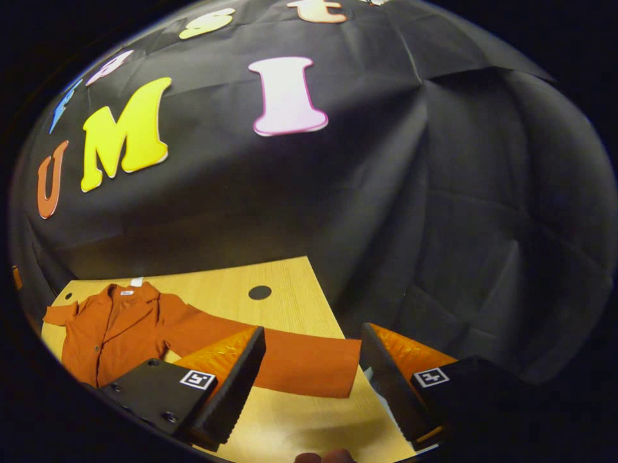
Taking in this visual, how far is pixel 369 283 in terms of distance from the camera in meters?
0.666

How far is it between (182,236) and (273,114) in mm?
424

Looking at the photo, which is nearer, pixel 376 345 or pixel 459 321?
pixel 376 345

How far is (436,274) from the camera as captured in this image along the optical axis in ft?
1.750

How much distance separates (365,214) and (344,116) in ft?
1.037

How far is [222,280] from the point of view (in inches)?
19.89

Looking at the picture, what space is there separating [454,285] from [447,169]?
0.372m

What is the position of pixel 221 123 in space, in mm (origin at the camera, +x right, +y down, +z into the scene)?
(-207, -289, 395)

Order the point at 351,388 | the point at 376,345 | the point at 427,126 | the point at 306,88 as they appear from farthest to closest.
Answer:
the point at 427,126, the point at 306,88, the point at 351,388, the point at 376,345

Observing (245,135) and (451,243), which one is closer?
(245,135)

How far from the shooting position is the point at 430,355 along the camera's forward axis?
0.246ft

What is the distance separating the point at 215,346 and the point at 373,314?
0.725 metres

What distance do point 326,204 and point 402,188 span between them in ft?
0.783

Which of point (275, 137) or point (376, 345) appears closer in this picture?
point (376, 345)

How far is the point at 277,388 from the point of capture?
20.7cm

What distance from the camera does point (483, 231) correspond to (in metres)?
0.376

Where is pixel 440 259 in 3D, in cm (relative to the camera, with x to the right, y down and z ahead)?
(39.0, 9.2, 51.9)

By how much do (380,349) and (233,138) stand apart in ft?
1.651

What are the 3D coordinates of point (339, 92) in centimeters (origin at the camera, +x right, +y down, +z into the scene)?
(7.7, -41.4, 42.4)

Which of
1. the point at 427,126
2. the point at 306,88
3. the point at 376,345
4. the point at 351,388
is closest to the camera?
the point at 376,345

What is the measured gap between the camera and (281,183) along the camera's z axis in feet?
1.619

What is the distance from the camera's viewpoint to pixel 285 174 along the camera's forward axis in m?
0.486

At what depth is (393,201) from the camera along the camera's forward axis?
1.872 feet
